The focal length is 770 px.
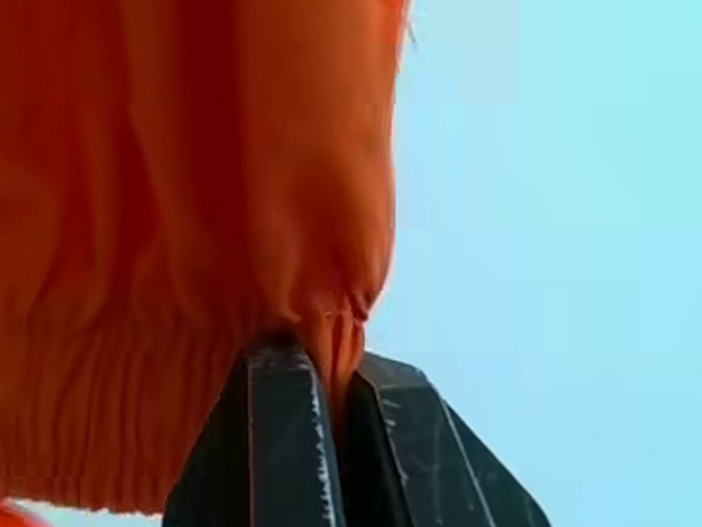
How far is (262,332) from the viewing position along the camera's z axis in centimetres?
8.8

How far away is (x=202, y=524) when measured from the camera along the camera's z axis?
2.49 inches

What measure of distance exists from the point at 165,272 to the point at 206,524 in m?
0.049

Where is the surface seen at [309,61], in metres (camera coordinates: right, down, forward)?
(-0.005, -0.022, 0.087)

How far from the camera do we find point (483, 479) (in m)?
0.070

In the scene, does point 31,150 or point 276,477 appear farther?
point 31,150

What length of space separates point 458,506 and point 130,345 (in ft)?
0.194

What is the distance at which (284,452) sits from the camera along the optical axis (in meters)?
0.068

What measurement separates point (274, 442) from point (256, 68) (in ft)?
0.141

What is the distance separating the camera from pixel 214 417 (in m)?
0.074

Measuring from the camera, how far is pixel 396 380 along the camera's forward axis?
8.0 centimetres

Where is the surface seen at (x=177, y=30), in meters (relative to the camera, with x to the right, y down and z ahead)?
(-0.022, -0.029, 0.096)

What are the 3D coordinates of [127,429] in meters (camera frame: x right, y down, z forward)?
(-0.032, 0.024, 0.107)

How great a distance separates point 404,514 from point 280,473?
11mm

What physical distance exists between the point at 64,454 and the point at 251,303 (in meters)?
0.039

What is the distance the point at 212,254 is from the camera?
0.333 feet

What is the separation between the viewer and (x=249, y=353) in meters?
0.081

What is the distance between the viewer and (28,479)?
10.8 centimetres
